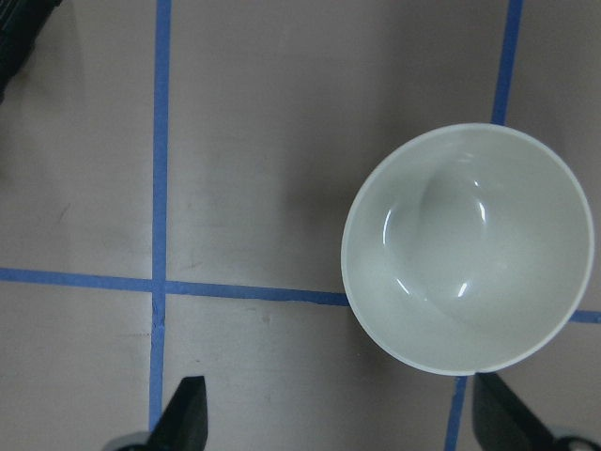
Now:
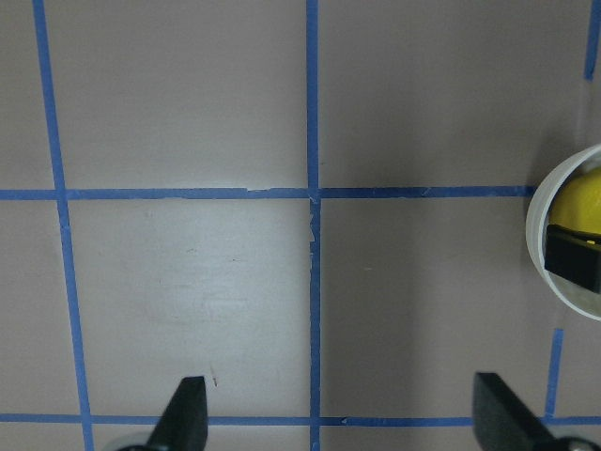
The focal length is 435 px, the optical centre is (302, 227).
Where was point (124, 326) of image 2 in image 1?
out of view
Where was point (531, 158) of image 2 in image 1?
out of view
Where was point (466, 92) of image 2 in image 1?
out of view
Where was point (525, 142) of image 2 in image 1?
out of view
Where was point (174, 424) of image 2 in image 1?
on the gripper
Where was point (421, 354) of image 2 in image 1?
out of view
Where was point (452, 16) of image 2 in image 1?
out of view
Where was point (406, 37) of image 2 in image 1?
out of view
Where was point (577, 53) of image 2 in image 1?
out of view
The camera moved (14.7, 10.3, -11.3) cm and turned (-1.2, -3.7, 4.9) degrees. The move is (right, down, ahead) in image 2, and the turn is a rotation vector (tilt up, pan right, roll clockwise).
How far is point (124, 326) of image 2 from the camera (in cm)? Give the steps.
Same point in image 1: out of view, so can't triangulate
Depth ≈ 43.5 cm
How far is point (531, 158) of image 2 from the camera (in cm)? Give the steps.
Same point in image 1: out of view, so can't triangulate
Depth ≈ 39.6 cm
